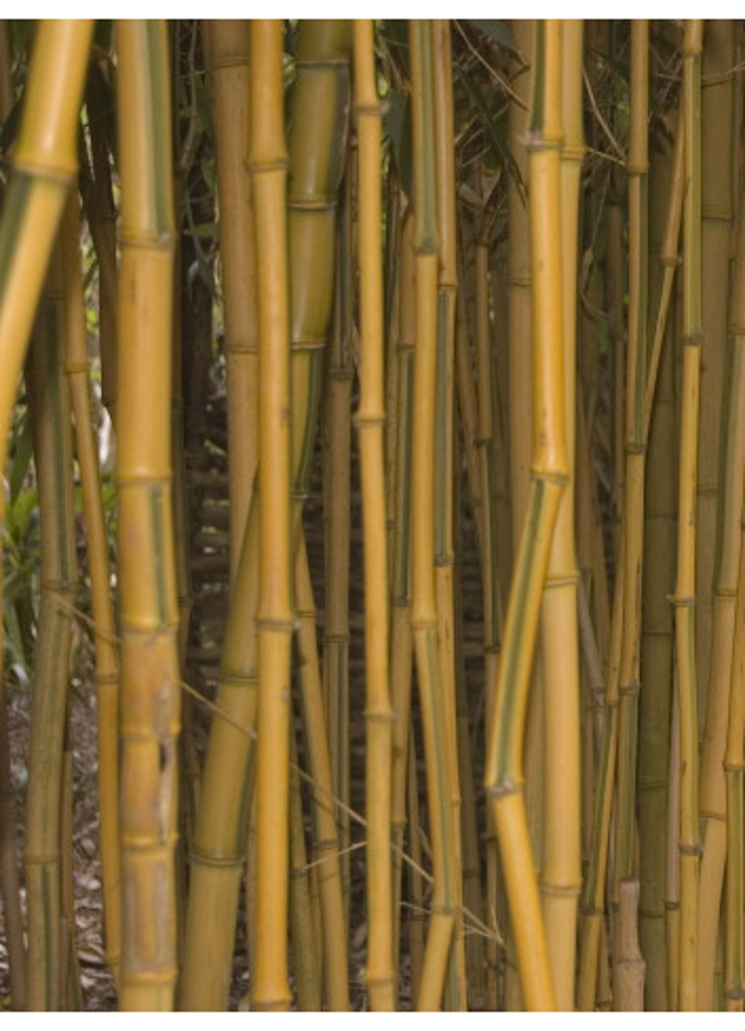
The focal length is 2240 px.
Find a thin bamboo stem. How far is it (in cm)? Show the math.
Pixel: (150, 528)
Opposite edges: (142, 22), (150, 1008)
Apparent span = sqrt((150 - 142)^2 + (1008 - 22)^2) = 986 px
Actual span: about 75.0 cm
Depth = focal length * actual span / apparent span = 2240 * 75.0 / 986 = 170.4 cm
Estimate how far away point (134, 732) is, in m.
1.709
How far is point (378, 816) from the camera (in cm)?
188.1
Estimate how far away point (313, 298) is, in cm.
199.3
